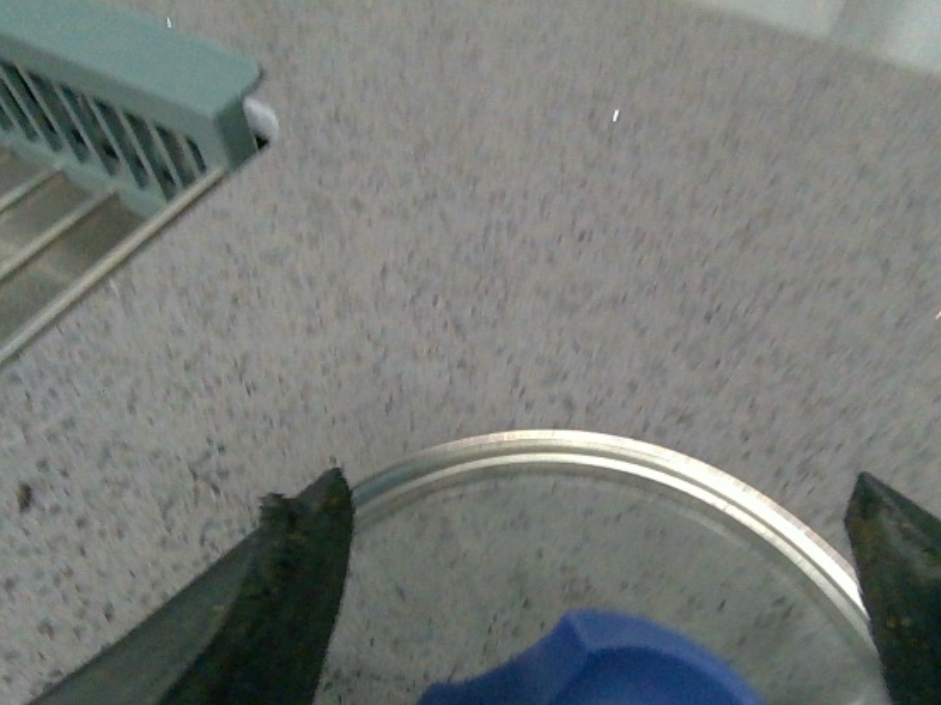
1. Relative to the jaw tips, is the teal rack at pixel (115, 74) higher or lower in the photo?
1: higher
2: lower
1: higher
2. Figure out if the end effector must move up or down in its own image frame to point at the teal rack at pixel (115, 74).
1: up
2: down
1: up
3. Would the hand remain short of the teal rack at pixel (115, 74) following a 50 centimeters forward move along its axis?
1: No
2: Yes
1: No
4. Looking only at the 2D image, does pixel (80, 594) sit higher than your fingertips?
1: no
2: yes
1: no
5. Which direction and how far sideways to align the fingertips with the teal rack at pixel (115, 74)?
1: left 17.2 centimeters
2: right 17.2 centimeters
1: left 17.2 centimeters
